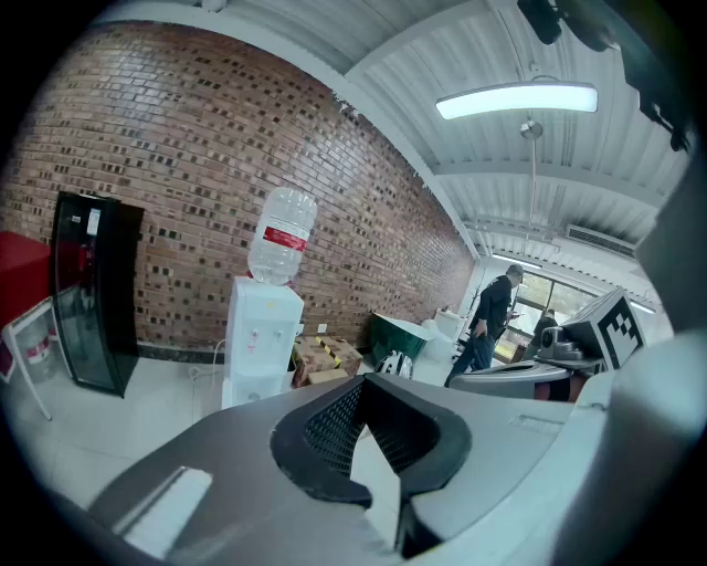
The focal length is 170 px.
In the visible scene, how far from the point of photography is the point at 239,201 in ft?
2.798

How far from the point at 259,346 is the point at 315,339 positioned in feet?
2.705

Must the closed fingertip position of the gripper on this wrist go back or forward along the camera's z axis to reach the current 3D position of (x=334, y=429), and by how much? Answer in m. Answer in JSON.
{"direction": "back", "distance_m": 0.041}

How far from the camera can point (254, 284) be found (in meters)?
0.654

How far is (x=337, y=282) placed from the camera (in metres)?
1.509

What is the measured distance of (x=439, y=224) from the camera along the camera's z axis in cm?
233.1

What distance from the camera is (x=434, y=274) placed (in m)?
2.668

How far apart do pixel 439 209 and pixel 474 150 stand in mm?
956

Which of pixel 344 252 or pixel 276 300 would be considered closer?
pixel 276 300

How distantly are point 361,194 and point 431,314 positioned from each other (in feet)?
8.558

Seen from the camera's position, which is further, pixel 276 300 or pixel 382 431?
pixel 276 300

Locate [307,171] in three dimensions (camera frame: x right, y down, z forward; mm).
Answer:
(-351, -812, 1044)

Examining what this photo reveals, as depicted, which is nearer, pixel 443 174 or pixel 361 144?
pixel 361 144

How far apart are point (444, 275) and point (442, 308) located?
831 mm

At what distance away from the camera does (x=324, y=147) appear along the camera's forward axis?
104.4cm

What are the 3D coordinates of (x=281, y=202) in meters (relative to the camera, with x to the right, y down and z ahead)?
(-0.303, -0.329, 0.599)

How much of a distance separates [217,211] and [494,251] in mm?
5531

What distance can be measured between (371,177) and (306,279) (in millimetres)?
1091

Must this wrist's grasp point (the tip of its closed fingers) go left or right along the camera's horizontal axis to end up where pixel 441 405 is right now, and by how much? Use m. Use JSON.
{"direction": "right", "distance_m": 0.030}

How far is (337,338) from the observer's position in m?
1.622

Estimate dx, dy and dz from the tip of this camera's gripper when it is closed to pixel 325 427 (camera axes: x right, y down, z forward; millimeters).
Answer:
(-23, 14, -47)

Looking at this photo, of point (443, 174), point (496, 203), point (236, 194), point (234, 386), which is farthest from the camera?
point (496, 203)

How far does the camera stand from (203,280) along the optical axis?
0.848m

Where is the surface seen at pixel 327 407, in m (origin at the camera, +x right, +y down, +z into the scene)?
(-0.013, 0.057, 0.066)

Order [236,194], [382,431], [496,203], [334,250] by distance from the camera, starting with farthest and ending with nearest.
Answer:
[496,203] > [334,250] > [236,194] > [382,431]

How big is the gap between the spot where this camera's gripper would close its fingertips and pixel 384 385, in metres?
0.025

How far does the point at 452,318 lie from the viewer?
3.028m
